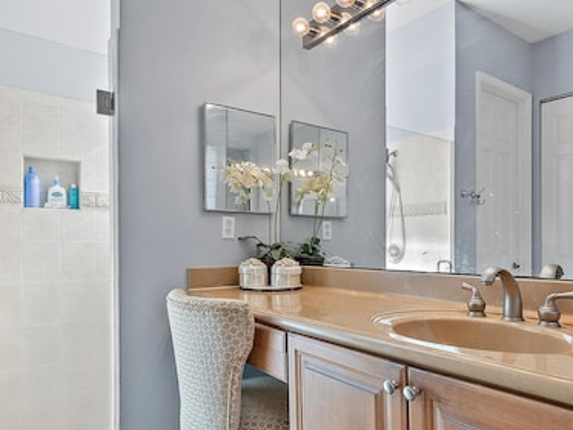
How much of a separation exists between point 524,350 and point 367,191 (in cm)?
102

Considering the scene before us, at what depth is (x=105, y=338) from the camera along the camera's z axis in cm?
197

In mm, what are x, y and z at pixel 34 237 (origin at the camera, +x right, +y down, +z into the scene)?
(-1358, 126, 2372)

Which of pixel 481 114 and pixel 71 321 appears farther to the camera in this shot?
pixel 71 321

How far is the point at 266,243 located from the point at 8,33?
155 cm

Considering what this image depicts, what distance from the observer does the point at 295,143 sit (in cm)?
224

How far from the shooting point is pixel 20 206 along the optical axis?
92.2 inches

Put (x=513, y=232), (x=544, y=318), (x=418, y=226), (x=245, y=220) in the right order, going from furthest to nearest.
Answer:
(x=245, y=220), (x=418, y=226), (x=513, y=232), (x=544, y=318)

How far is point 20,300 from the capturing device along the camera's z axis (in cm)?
231

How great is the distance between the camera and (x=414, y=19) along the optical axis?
1834mm

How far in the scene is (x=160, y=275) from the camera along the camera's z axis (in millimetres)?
1815

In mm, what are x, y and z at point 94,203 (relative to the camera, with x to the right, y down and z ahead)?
(-1087, -58, 2505)

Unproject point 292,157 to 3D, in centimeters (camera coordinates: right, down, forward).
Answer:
(3, -28, 219)

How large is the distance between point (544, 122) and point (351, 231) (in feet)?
3.03

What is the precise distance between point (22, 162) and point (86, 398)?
4.21ft

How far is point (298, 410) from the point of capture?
119 centimetres

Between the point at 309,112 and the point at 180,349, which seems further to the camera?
the point at 309,112

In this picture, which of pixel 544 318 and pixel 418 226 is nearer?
pixel 544 318

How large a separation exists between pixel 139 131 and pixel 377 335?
1.30 m

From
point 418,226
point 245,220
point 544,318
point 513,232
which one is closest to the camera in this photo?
point 544,318

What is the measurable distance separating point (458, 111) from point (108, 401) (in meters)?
1.84

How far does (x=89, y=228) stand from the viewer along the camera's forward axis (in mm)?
2492

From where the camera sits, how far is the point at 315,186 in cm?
215
